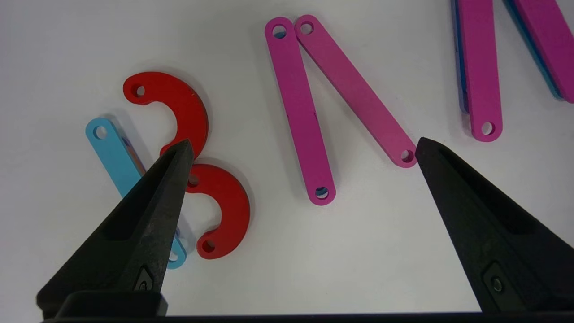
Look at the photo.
The long pink bar near x=350, y=83: how wide in centimetres?
1.9cm
How long is the long pink bar near x=350, y=83 in reality?
(a) 37.1cm
(b) 18.2cm
(c) 26.0cm
(d) 12.8cm
d
